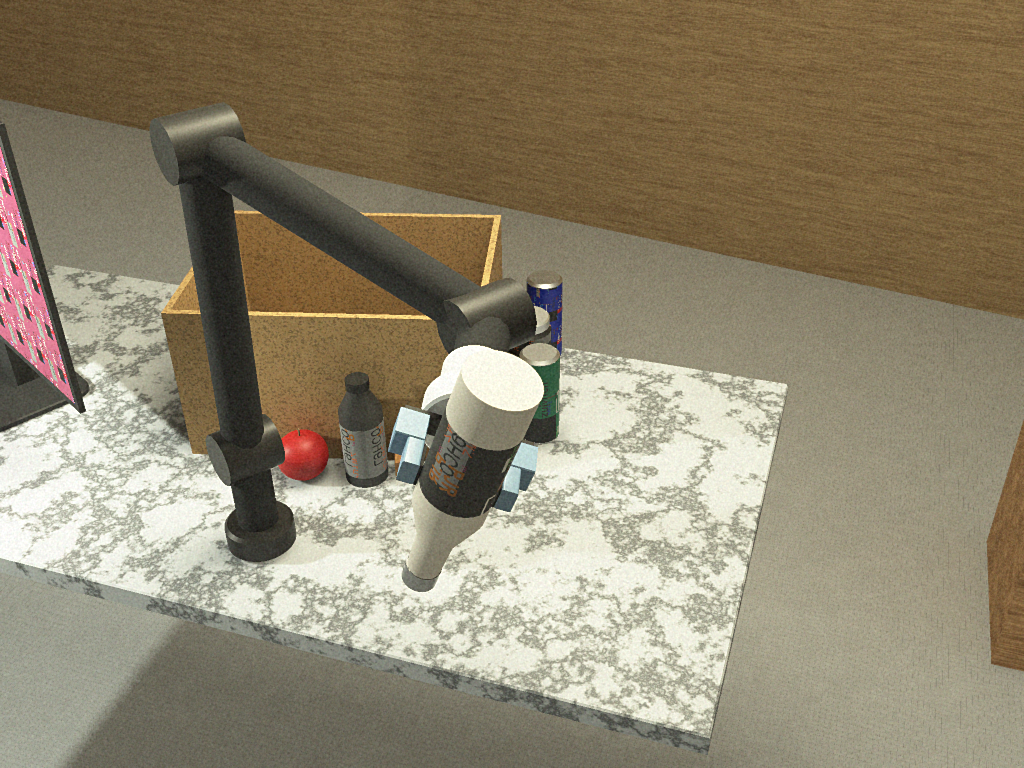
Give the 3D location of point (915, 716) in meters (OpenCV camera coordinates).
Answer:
(0.834, 0.687, 2.253)

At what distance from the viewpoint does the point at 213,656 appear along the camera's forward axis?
2417mm

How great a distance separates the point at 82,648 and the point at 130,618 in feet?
0.399

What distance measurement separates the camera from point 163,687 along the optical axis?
2346 millimetres

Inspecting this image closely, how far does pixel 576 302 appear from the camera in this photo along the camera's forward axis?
3708mm

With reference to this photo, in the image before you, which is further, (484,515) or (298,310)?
(298,310)

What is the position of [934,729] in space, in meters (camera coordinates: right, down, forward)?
(0.863, 0.705, 2.226)

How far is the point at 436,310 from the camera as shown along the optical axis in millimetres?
974

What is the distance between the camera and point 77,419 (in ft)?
5.075

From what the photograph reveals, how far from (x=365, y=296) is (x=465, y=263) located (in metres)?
0.166

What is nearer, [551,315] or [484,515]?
[484,515]

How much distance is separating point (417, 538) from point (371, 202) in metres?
3.683

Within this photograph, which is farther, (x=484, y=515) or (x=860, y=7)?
(x=860, y=7)

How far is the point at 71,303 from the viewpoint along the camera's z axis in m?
1.826

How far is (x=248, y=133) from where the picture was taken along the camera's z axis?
4817mm

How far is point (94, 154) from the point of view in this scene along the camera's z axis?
4.882 metres

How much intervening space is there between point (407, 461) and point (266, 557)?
539 mm
